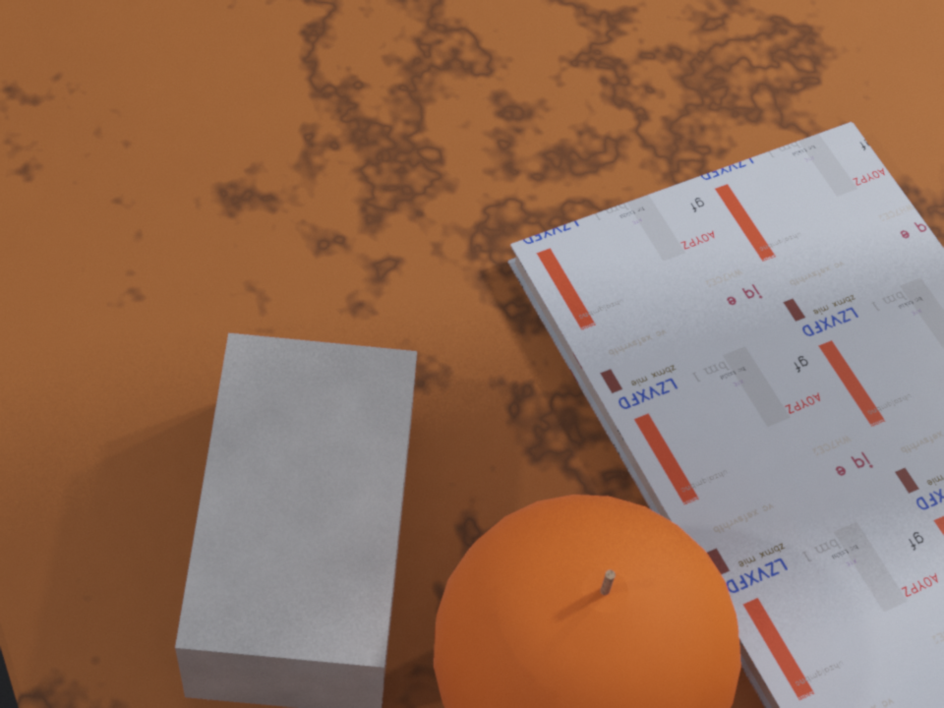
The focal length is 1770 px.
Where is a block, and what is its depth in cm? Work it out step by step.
Location: (298, 525)
Edge pixels: (198, 513), (398, 534)
Apparent span = √((398 − 198)² + (534 − 513)²) = 201 px
Physical span ≈ 5.7 cm
Depth = focal length × physical span ÷ apparent span = 1770 × 5.7 ÷ 201 = 50.2 cm
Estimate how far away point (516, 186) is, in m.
0.611
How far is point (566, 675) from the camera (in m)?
0.444
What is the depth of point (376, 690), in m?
0.493
